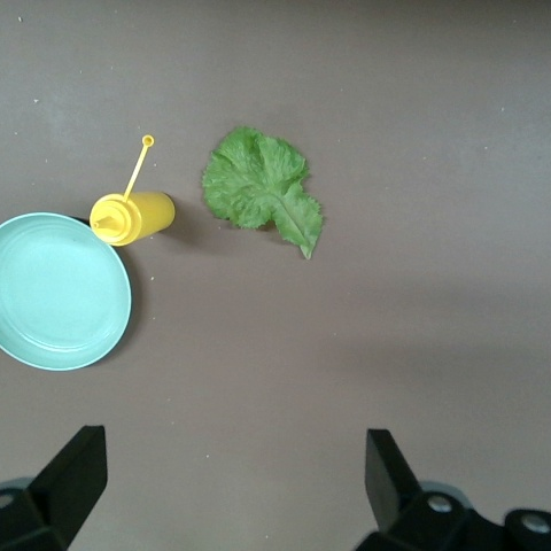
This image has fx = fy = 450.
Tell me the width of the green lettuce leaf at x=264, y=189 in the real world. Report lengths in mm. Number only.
146
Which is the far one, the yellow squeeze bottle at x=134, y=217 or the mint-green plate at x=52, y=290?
mint-green plate
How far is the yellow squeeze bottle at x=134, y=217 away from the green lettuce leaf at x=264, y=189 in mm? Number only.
173
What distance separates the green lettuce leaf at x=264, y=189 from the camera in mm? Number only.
526
